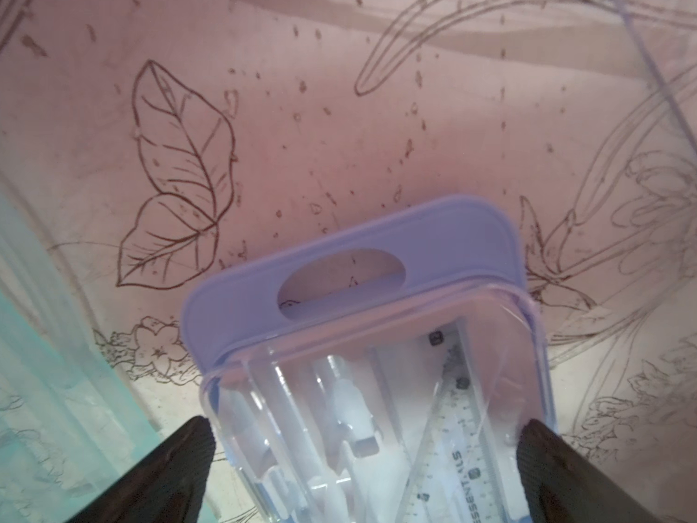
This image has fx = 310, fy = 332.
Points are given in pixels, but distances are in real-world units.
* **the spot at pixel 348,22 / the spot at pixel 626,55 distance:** 74 millimeters
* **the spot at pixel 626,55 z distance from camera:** 79 millimeters
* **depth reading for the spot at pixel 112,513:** 65 millimeters
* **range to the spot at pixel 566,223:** 94 millimeters
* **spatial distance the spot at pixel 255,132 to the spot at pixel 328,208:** 29 millimeters
